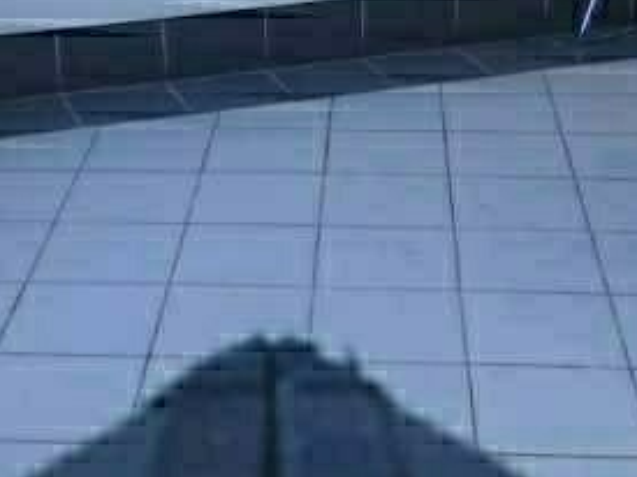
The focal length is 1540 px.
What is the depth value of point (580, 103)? 342.9cm.
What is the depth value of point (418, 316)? 258.3cm.
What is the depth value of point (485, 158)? 316.5cm.
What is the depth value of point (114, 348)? 250.5cm.
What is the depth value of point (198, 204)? 298.3cm.
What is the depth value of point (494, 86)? 352.1cm.
